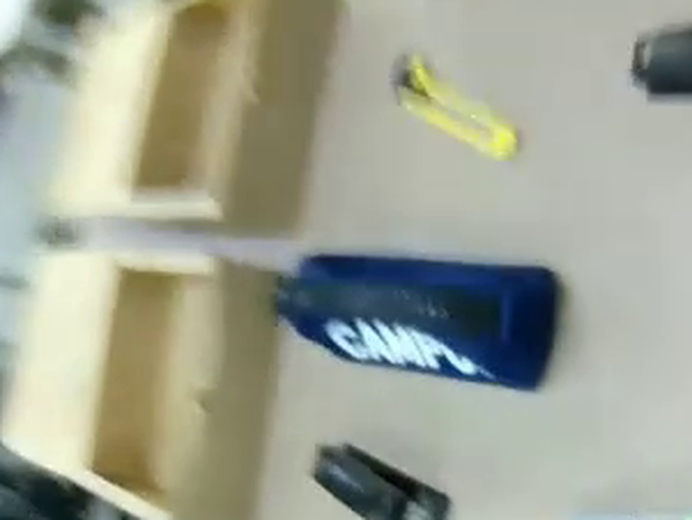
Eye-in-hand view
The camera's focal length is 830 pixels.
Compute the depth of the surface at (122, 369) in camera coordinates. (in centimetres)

85 cm

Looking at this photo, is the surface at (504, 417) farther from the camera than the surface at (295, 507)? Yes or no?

no

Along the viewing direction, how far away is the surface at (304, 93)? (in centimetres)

77 cm

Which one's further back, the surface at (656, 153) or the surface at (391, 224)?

the surface at (391, 224)

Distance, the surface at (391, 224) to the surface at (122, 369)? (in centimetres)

35 cm

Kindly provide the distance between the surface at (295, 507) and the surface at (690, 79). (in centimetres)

47 cm

